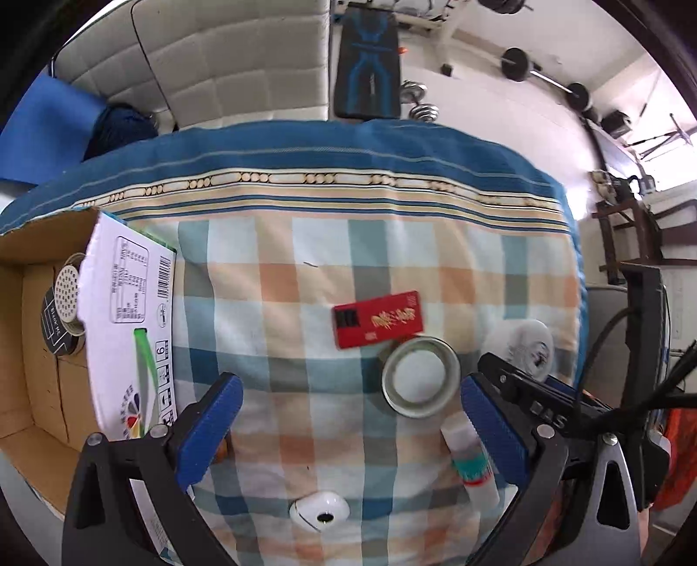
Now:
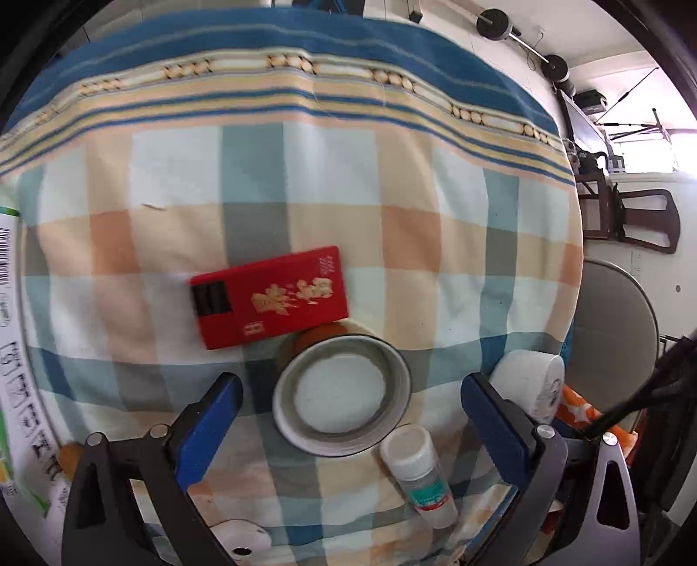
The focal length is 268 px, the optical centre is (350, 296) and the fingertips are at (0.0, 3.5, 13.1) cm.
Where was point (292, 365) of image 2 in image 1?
[392, 357]
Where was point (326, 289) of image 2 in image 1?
[411, 314]
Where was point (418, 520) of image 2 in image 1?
[467, 504]
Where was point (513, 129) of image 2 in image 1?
[519, 203]
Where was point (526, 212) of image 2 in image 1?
[533, 259]
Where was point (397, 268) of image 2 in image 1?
[449, 303]
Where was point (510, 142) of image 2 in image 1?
[517, 213]
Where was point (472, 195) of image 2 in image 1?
[493, 254]
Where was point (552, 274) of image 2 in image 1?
[556, 301]
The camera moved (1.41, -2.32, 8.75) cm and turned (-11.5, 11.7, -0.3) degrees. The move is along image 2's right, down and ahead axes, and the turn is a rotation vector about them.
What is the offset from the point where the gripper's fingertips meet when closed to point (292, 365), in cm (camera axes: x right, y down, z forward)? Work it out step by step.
Same point in image 1: (392, 357)
Lens distortion: small
With the camera's turn undone = (392, 357) rotated by (11.5, -11.7, 0.3) degrees = (336, 302)
Disparity in y = 302 - 365 = -63 px
Pixels from centre = 302 - 296 = 6 px
Depth = (focal length · move down - pixels from centre · move ahead) / disparity = (268 · (-2.32) - 6 · 8.75) / (-63) = (-621.76 - 52.5) / (-63) = -674.26 / (-63) = 10.7 cm
Right of the camera = (x - centre x) · depth / focal length = (292 - 350) · 10.7 / 268 = -2.3 cm
Down from the camera = (y - centre y) · depth / focal length = (365 - 296) · 10.7 / 268 = 2.8 cm
Offset = (right, down, depth) - fingertips = (-2.3, 2.8, 10.7) - (0.0, 3.5, 13.1) = (-2.3, -0.7, -2.4) cm
Is that point where the fingertips would close? maybe
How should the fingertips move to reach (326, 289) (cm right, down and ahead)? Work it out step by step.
Same point in image 1: (411, 314)
Lens distortion: small
With the camera's turn undone = (411, 314) rotated by (11.5, -11.7, 0.3) degrees = (355, 260)
Disparity in x = 355 - 326 = 29 px
Pixels from centre = 355 - 350 = 5 px
Depth = (focal length · move right - pixels from centre · move ahead) / disparity = (268 · 1.41 - 5 · 8.75) / 29 = (377.88 - 43.75) / 29 = 334.13 / 29 = 11.5 cm
Right of the camera = (x - centre x) · depth / focal length = (326 - 350) · 11.5 / 268 = -1.0 cm
Down from the camera = (y - centre y) · depth / focal length = (289 - 296) · 11.5 / 268 = -0.3 cm
Offset = (right, down, depth) - fingertips = (-1.0, -0.3, 11.5) - (0.0, 3.5, 13.1) = (-1.0, -3.8, -1.6) cm
Is that point where the fingertips would close? no
